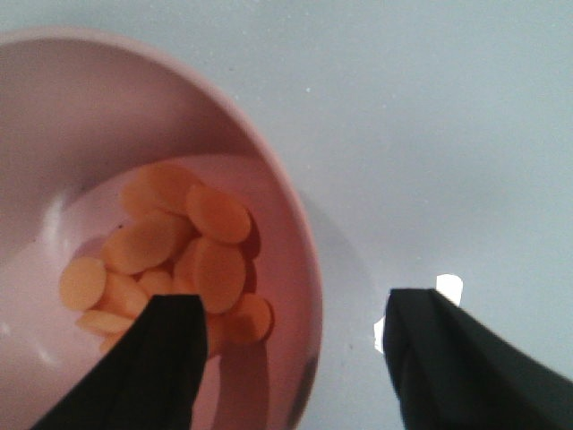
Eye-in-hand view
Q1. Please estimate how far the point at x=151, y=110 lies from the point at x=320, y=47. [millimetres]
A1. around 65mm

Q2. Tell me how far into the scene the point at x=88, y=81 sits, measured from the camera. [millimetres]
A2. around 132mm

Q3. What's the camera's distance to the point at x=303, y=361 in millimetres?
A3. around 147mm

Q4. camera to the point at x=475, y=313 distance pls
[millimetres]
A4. around 164mm

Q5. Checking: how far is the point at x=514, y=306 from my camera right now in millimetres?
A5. around 162mm

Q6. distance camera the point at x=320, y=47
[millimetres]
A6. around 161mm

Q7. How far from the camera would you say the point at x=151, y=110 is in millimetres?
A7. around 146mm

